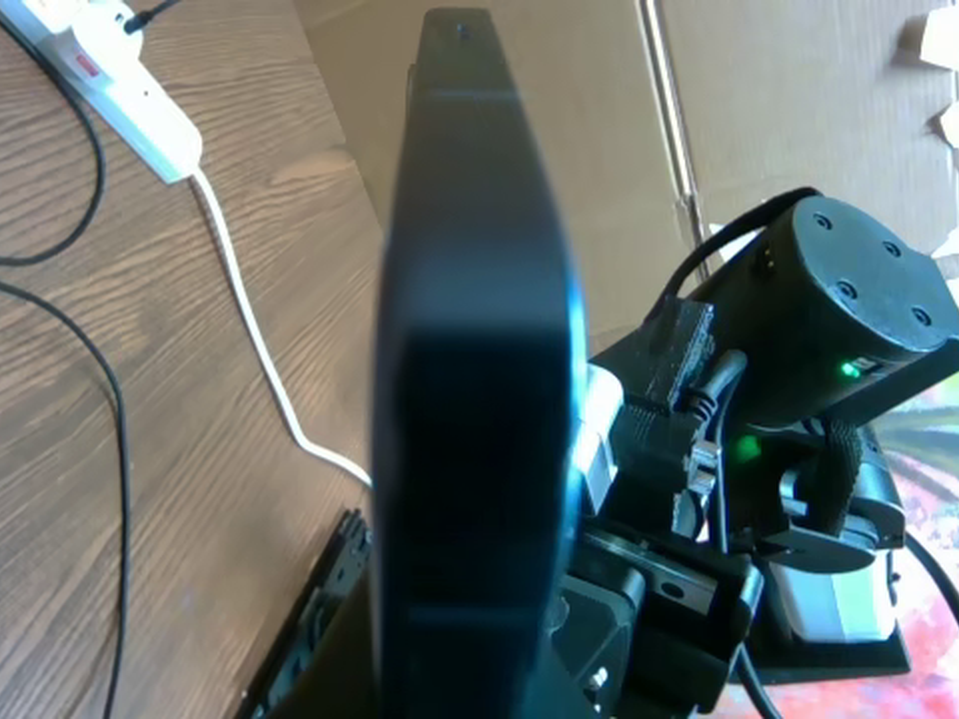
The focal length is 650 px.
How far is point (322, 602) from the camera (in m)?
0.648
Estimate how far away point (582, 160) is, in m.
0.882
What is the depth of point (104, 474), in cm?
47.5
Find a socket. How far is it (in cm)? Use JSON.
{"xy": [74, 30], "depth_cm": 46.7}
